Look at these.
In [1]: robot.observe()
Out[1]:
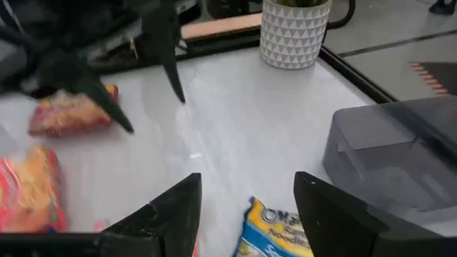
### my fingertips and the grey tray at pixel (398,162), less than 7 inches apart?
no

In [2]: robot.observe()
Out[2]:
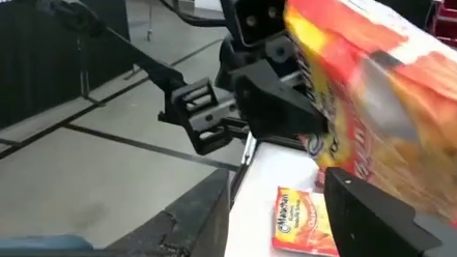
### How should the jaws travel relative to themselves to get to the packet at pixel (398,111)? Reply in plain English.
Move the gripper 1.6 inches right, 0.8 inches up and 0.4 inches forward.

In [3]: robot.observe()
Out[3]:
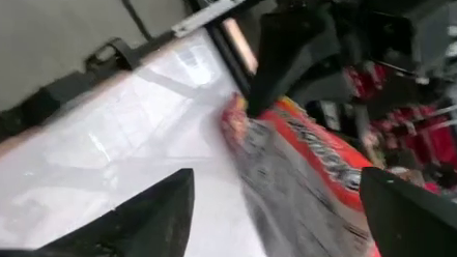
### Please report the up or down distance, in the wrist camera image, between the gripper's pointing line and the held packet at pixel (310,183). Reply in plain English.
I'd say 1.4 inches down.

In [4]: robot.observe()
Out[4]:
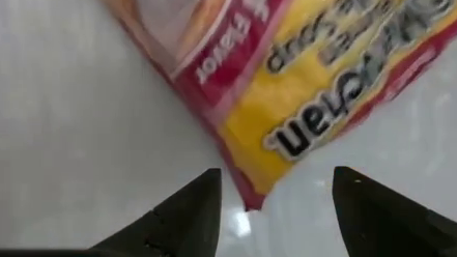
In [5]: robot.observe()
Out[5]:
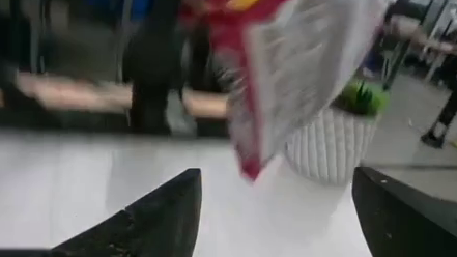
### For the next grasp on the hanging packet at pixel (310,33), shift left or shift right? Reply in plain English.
Hmm, right.

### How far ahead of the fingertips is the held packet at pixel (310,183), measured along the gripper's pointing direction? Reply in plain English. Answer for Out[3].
I'd say 2.3 inches.

